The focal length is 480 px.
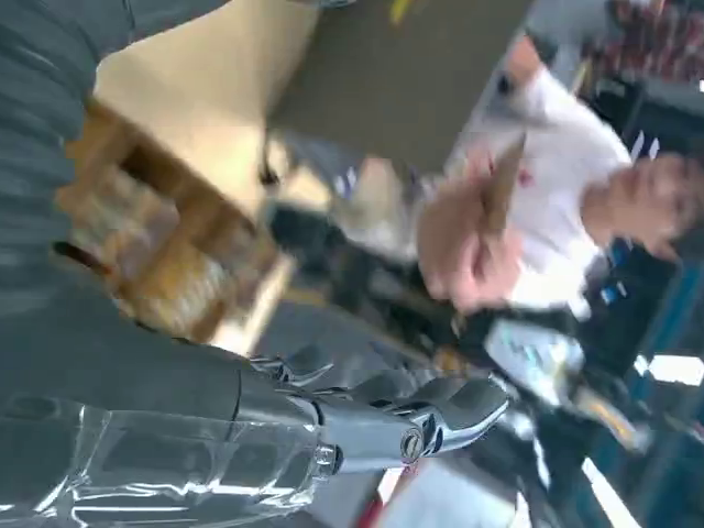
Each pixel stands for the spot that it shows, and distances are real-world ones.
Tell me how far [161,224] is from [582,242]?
2.562 ft

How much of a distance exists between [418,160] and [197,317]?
0.692ft

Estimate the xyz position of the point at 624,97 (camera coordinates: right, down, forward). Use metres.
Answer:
(1.719, -1.055, 2.861)

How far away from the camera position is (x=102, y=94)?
0.357 metres

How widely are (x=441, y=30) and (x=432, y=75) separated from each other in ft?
0.143

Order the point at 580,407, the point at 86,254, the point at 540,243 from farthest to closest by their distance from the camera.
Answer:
the point at 580,407 > the point at 540,243 > the point at 86,254

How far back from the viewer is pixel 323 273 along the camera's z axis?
8.183ft

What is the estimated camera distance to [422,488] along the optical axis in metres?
6.303

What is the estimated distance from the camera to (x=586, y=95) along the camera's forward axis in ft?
9.536

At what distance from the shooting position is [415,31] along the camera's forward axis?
424mm

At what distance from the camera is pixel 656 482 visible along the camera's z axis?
3.413 m

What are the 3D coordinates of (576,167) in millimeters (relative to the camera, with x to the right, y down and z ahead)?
(433, -186, 881)

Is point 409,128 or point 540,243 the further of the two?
point 540,243

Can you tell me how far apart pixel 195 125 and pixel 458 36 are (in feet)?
0.808

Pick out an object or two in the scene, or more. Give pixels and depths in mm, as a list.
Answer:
- tray (162, 276): 352 mm

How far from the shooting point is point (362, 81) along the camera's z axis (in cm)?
45.3

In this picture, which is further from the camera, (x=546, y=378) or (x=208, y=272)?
(x=546, y=378)

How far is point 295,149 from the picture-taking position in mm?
592
